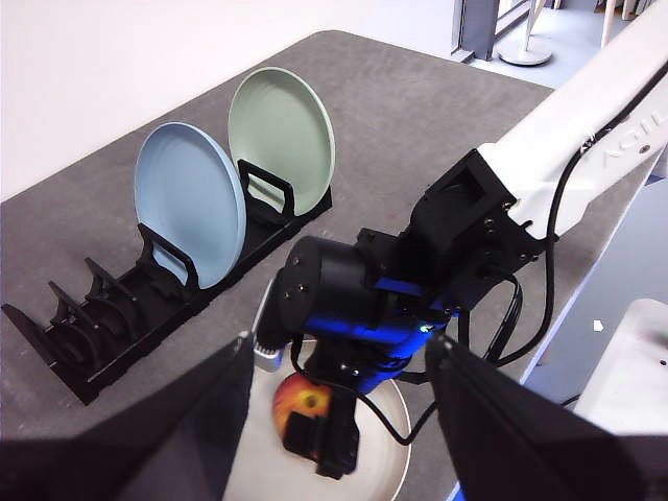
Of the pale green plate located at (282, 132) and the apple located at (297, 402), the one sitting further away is the pale green plate.
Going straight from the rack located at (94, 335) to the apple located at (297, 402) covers 26.1 cm.
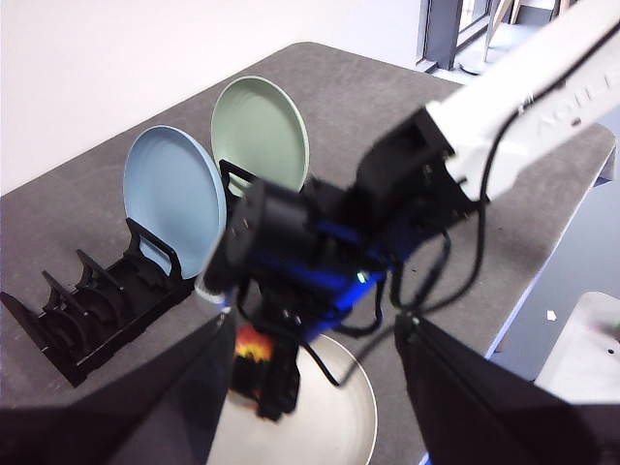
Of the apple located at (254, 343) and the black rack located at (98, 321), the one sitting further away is the black rack.
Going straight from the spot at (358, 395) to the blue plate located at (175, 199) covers 35.0 cm.
